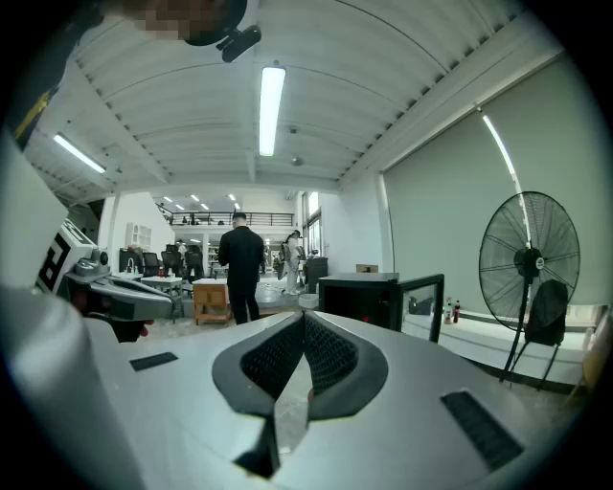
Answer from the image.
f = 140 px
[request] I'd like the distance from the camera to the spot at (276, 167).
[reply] I'd estimate 268.3 centimeters.
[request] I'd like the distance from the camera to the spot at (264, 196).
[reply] I'd estimate 445.6 centimeters.
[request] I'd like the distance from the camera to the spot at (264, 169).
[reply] I'd estimate 274.2 centimeters.
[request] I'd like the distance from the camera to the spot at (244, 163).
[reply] I'd estimate 241.9 centimeters.
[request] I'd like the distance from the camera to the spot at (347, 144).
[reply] I'd estimate 208.9 centimeters.
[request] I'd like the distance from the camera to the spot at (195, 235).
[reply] I'd estimate 392.1 centimeters.
